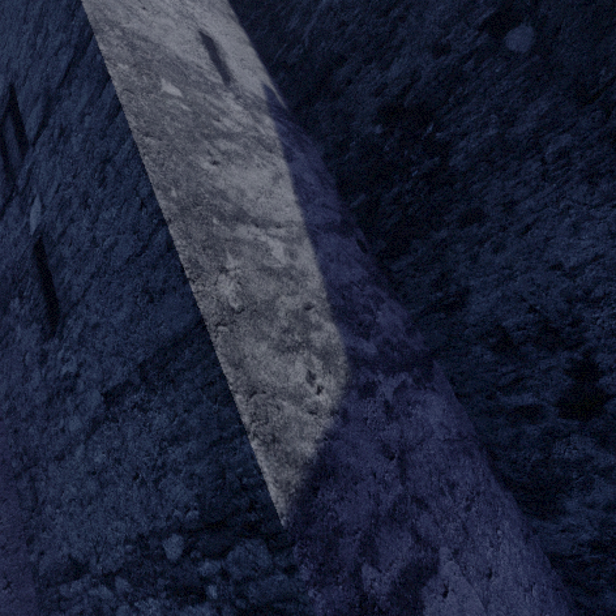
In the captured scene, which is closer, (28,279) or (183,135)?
(183,135)

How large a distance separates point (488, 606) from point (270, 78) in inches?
203

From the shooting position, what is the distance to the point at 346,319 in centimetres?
317

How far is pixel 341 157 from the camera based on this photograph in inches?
174

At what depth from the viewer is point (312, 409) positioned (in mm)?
2379

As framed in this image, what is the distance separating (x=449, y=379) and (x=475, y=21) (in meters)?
3.06

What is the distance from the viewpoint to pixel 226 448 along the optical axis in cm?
205

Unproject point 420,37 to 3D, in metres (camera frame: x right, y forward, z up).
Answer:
(1.02, 3.86, 2.49)

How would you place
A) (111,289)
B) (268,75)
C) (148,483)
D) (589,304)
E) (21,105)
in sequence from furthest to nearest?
(268,75), (21,105), (589,304), (111,289), (148,483)

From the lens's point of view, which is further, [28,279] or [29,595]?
[29,595]

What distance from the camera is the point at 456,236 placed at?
3.77 m

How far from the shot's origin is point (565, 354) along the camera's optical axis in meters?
3.34

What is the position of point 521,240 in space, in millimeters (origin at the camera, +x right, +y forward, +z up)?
(1676, 3471, 540)

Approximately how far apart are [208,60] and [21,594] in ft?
18.8

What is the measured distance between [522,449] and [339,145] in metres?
3.29

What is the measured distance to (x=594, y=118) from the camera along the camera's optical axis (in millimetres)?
3154

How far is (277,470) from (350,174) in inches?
129

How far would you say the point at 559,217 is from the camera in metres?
3.31

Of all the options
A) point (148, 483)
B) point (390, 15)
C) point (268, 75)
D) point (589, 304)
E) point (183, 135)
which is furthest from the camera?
point (268, 75)

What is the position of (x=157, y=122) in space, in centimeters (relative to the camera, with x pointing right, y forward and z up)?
(-103, 273, 127)

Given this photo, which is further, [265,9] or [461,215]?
[265,9]

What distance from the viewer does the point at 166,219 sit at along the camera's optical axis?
2301 millimetres

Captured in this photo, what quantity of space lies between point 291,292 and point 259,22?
163 inches
